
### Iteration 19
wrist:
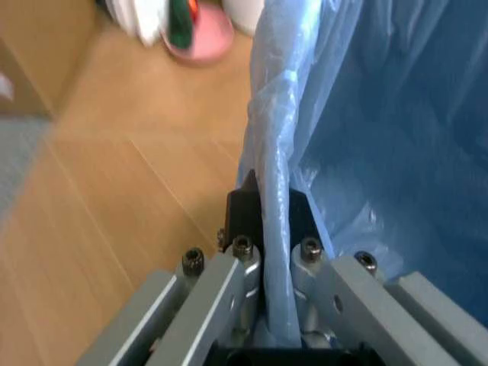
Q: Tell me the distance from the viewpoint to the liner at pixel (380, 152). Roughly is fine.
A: 9 inches.
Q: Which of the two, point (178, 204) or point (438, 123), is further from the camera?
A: Point (178, 204).
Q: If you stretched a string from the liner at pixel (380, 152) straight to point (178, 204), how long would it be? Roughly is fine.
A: 15 inches.

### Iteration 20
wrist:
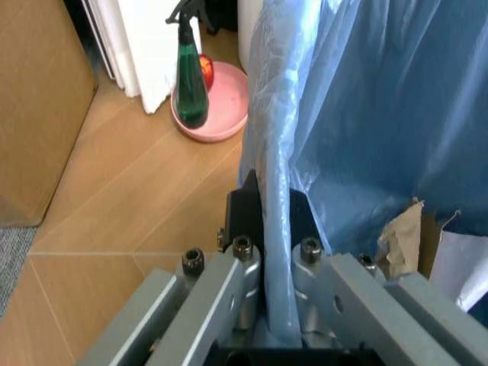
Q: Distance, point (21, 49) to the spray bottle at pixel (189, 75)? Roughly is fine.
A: 11 inches.

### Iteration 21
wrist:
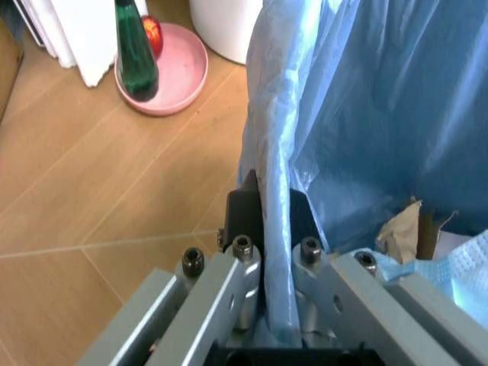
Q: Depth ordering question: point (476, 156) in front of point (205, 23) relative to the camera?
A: Yes.
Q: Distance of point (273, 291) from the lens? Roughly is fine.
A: 4 inches.
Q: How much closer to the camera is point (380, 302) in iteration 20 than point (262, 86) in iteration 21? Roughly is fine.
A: 2 inches.

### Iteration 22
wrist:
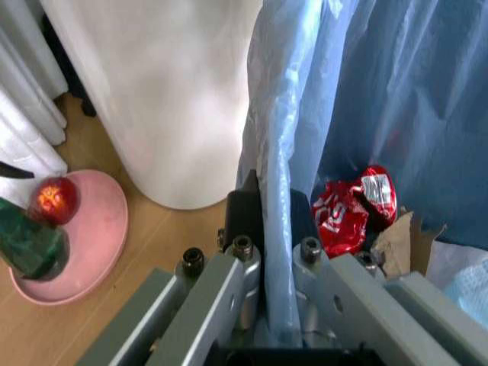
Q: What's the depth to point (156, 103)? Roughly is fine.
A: 13 inches.
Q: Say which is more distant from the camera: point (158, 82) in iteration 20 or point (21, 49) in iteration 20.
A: Point (158, 82) in iteration 20.
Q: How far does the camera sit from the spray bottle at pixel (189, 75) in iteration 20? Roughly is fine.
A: 21 inches.
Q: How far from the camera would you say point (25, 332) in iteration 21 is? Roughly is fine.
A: 15 inches.
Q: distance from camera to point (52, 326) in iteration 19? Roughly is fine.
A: 16 inches.
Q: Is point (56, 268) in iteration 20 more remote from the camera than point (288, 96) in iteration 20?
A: Yes.
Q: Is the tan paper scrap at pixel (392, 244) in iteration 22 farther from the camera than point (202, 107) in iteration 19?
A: No.
